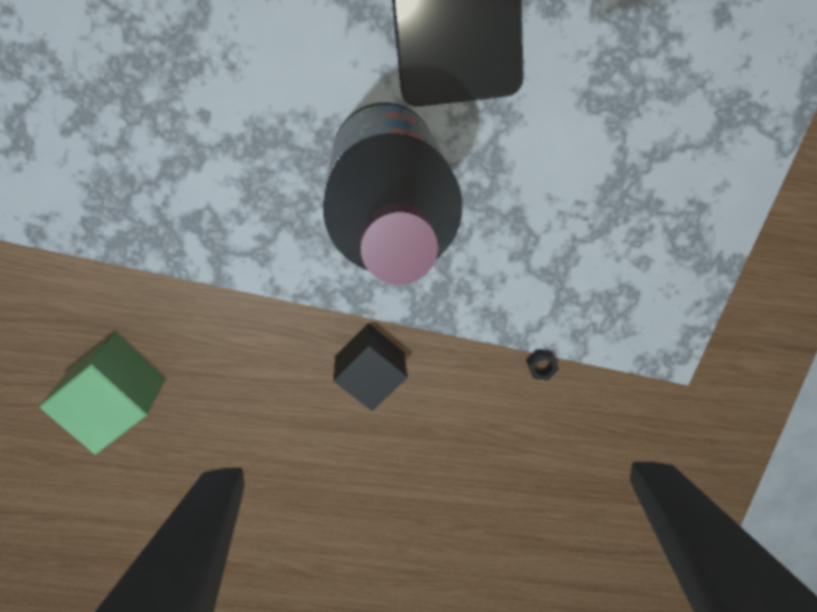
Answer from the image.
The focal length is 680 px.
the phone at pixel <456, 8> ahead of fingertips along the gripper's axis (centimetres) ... 33
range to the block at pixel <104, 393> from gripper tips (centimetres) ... 37
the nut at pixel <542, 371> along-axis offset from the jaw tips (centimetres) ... 33
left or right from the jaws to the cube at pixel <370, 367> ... left
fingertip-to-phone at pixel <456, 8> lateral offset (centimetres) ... right by 4
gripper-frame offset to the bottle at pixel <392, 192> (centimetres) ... left by 0, then up by 0, then forward by 18
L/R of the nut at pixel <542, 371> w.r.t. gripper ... right
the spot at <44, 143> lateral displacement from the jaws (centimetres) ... left by 22
